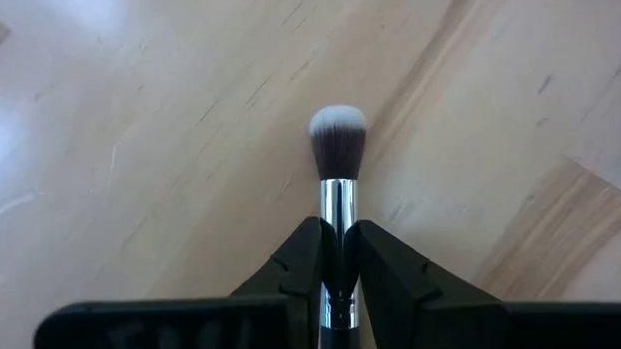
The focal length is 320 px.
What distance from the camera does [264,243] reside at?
98 millimetres

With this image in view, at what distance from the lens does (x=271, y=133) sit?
10.0cm

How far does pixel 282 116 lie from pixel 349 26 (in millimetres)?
34

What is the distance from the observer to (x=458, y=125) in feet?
0.30

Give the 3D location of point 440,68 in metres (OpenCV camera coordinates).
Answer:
(0.038, -0.031, 0.094)

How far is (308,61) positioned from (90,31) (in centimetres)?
7.6

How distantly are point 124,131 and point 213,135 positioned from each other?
0.03 meters

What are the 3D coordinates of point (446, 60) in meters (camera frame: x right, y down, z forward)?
(0.040, -0.033, 0.094)

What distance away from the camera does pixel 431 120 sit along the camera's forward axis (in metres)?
0.09

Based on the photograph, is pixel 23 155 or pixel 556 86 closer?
pixel 556 86

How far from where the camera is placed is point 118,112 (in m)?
0.11

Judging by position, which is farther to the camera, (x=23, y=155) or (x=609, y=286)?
(x=23, y=155)

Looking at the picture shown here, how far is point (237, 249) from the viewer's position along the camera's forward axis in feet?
0.32

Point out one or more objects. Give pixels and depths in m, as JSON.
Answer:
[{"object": "makeup brush", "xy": [339, 153], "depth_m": 0.091}]

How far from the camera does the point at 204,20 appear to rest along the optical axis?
105 millimetres

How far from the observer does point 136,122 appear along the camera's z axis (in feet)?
0.35

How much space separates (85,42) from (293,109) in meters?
0.08
